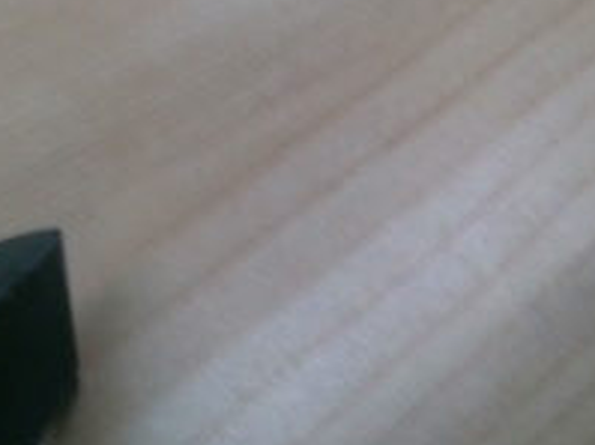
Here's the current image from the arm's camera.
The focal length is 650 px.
- Of point (455, 40) and point (46, 234), which sits deeper in the scene?
- Point (455, 40), I'd say.
- Does the camera see point (291, 350) from a shorter distance than point (548, 7)? Yes or no?
- yes
- How far apart, point to point, are point (291, 350) and point (455, 40)?
- Roughly 68 mm in a straight line.
- Please report the distance between the lens and point (165, 386).
- Point (165, 386) sits about 97 mm away.
- Can you measure point (46, 234) to point (165, 386)?
- My estimate is 30 mm.
- Please tell me the depth of point (446, 195) as seen from the camera.
- About 110 mm.
- Judging from the image, how far is point (446, 195) from point (515, 291)?
- Close to 20 mm.
- depth from camera for point (515, 291)
- Roughly 102 mm.
